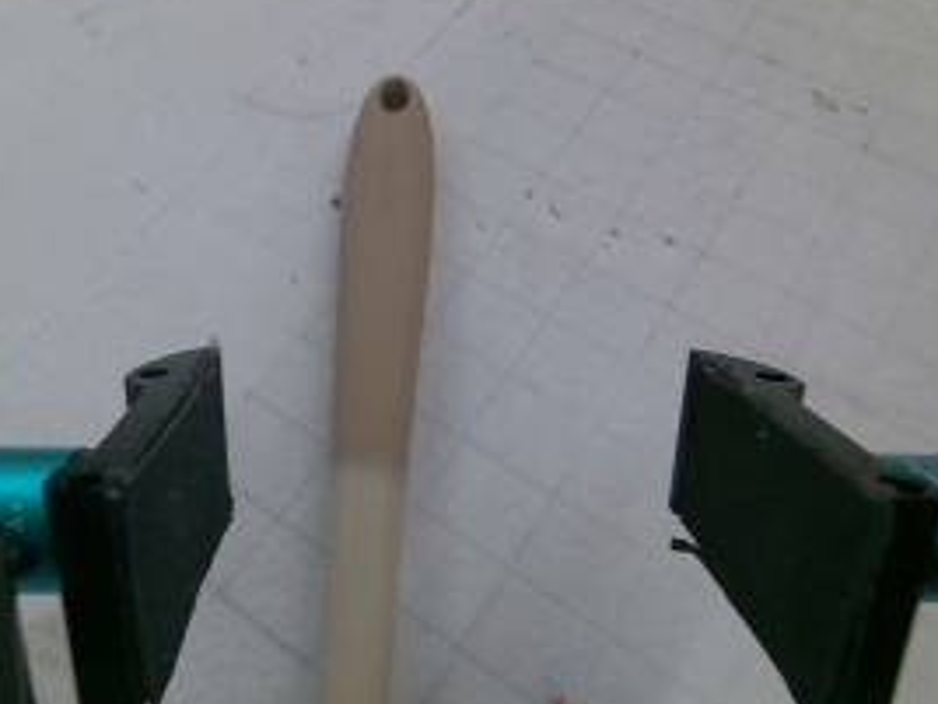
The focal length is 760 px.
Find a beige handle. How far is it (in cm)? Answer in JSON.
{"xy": [390, 159], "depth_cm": 20.6}
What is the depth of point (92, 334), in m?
0.193
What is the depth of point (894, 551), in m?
0.065
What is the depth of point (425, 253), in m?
0.198
